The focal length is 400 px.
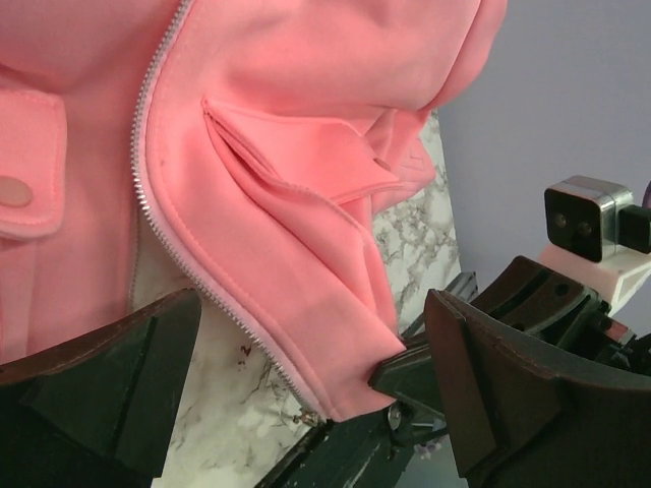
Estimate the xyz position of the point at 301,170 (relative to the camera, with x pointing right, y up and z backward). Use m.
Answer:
(-0.019, 0.053, -0.271)

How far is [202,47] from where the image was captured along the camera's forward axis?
18.2 cm

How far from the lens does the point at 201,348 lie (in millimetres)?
249

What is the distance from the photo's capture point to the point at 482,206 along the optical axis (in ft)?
2.32

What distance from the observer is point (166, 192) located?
0.586 feet

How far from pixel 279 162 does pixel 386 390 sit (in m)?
0.15

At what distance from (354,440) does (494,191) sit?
492 millimetres

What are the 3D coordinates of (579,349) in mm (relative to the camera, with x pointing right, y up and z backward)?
(135, -54, -213)

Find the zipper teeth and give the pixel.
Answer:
(157, 230)

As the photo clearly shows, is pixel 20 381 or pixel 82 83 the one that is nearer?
pixel 20 381

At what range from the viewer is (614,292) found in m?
0.22

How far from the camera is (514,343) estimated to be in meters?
0.09

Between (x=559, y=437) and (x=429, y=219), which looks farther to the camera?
(x=429, y=219)

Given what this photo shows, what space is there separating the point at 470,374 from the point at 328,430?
28.8 centimetres

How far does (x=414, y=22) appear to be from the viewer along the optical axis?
25.4cm

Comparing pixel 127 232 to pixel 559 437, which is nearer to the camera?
pixel 559 437

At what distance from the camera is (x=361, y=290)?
201mm

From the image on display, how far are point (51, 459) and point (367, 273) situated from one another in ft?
0.52
